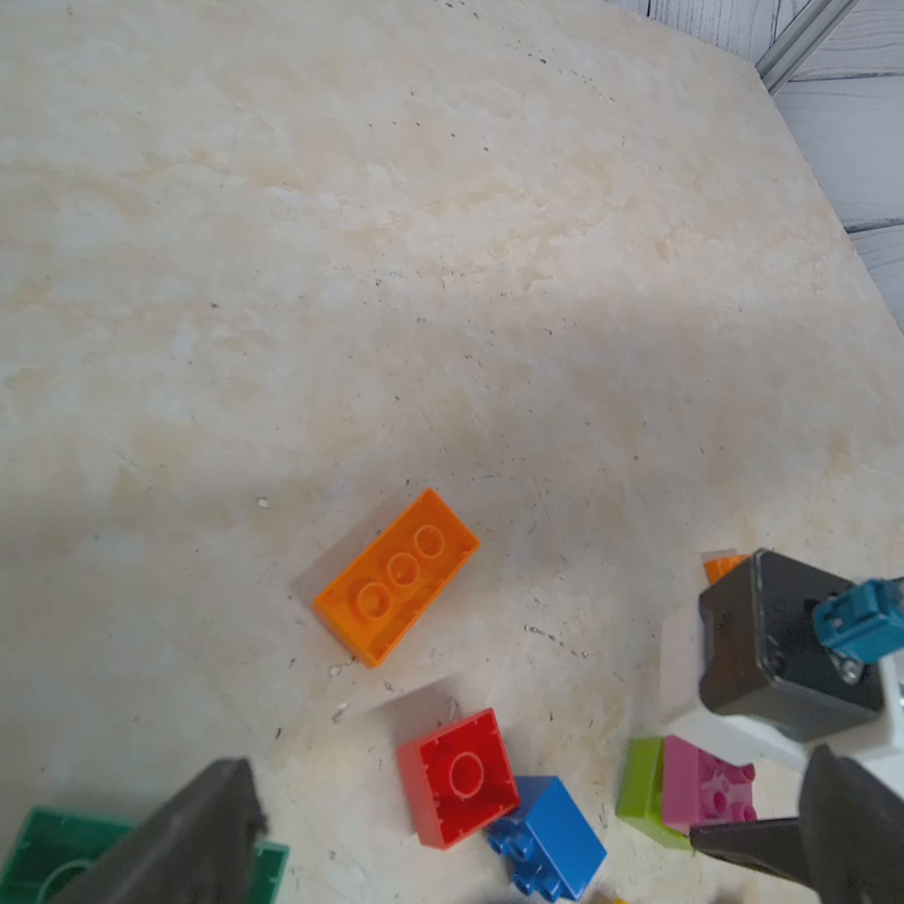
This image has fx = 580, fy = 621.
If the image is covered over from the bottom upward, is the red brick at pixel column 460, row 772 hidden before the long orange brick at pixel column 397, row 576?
Yes.
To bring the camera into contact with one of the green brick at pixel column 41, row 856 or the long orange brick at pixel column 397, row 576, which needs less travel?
The green brick.
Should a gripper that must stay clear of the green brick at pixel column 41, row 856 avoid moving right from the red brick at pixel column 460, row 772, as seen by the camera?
No.
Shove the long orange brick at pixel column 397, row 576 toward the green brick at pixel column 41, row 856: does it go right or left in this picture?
Left.
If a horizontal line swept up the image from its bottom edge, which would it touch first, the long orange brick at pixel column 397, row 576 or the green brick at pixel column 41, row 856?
The green brick.
